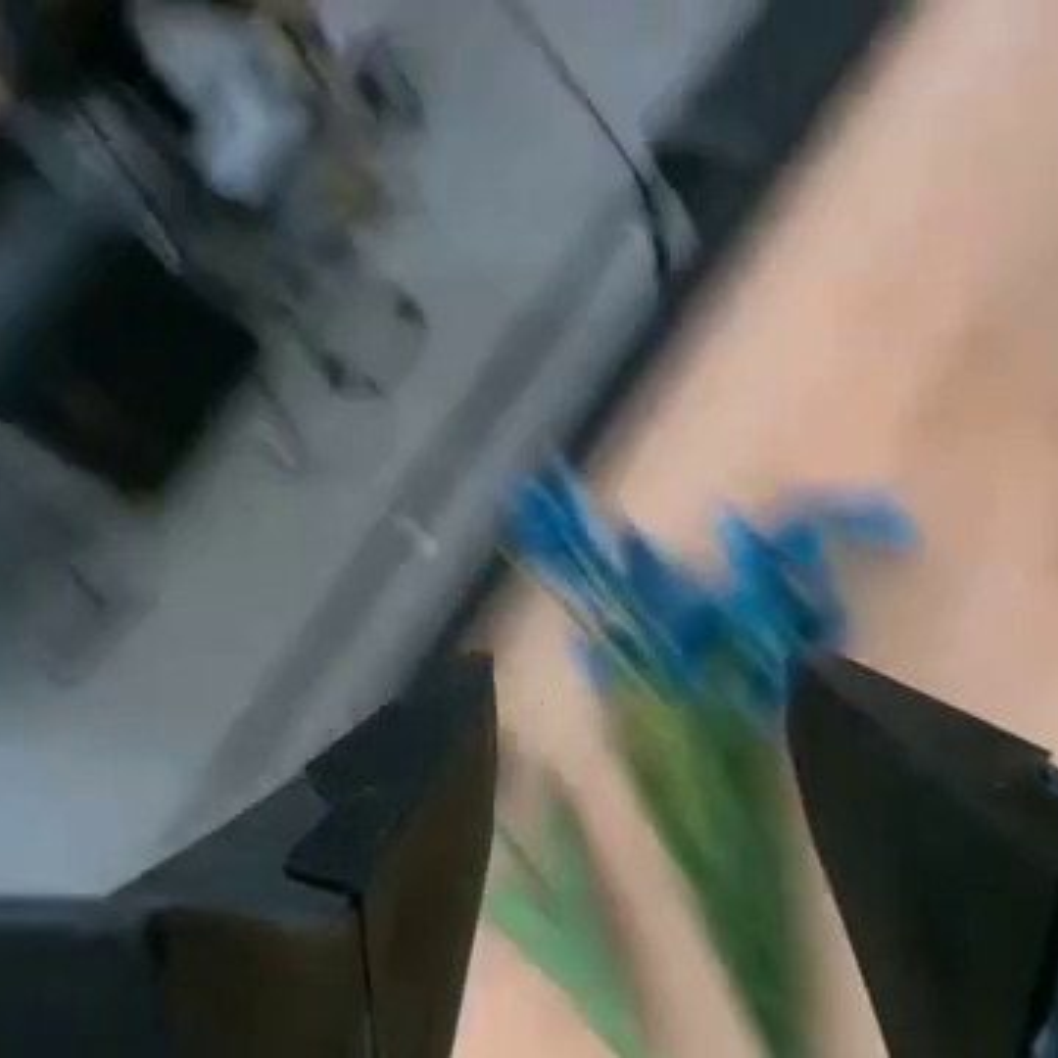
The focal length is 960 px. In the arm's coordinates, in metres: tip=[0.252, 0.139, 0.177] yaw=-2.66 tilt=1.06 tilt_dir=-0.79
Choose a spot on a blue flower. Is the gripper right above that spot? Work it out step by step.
Blue flower: at (706, 601)
Spot straight below the gripper: (931, 995)
Error right in the image ≈ -0.039 m
Error up in the image ≈ 0.117 m
Image right, in the arm's axes = (cos(yaw), sin(yaw)) = (cos(-2.66), sin(-2.66)) = (-0.886, -0.463)
Image up, in the arm's axes = (-sin(yaw), cos(yaw)) = (0.463, -0.886)
Move = error right * image right + error up * image up = -0.039 * (-0.886, -0.463) + 0.117 * (0.463, -0.886) = (0.089, -0.086) m
New position = tip + move = (0.252, 0.139) + (0.089, -0.086) = (0.341, 0.053) m
Distance to move = sqrt(0.089^2 + (-0.086)^2) = 0.124 m
Lined up (within 0.02 m)? 0.124 >= 0.02, so no
